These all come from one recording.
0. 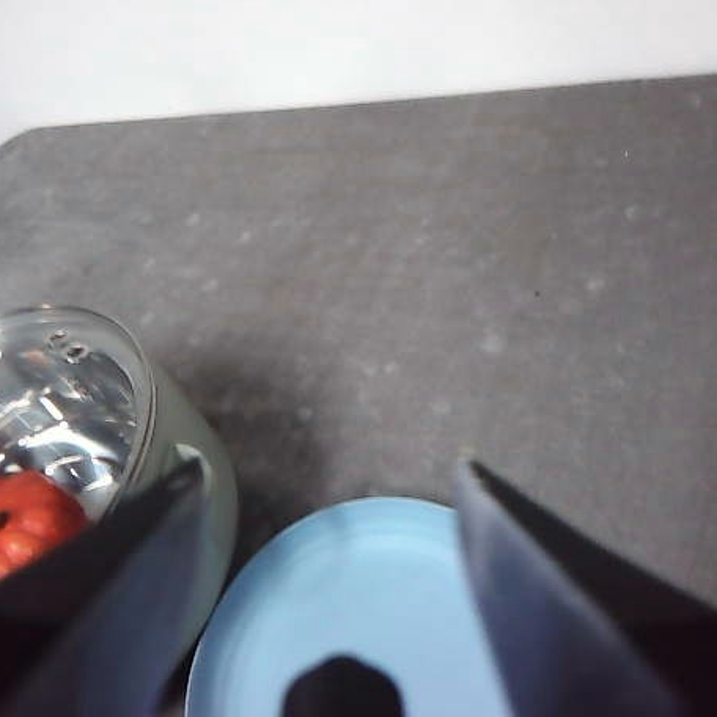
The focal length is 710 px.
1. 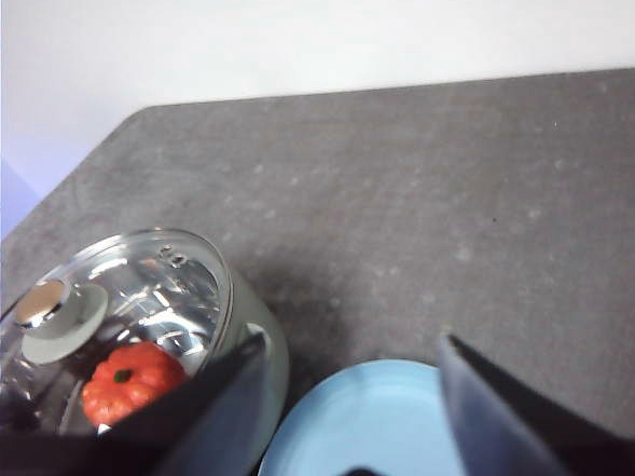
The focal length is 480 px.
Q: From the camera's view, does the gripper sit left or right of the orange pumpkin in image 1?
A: right
